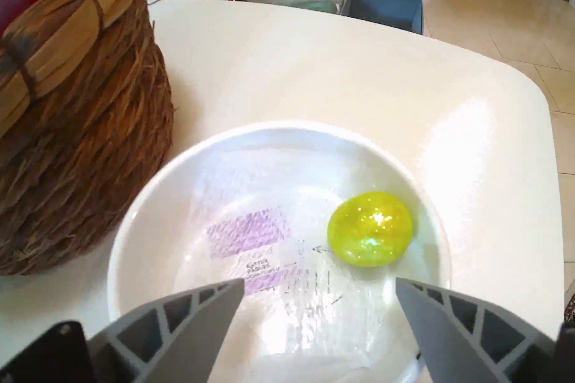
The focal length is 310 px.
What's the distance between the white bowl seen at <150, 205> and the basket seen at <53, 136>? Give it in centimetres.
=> 5.0
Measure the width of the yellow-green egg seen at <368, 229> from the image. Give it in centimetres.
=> 4.0
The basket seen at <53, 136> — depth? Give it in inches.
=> 4.4
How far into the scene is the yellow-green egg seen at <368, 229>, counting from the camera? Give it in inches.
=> 5.2
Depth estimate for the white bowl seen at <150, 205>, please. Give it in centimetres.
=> 13.6
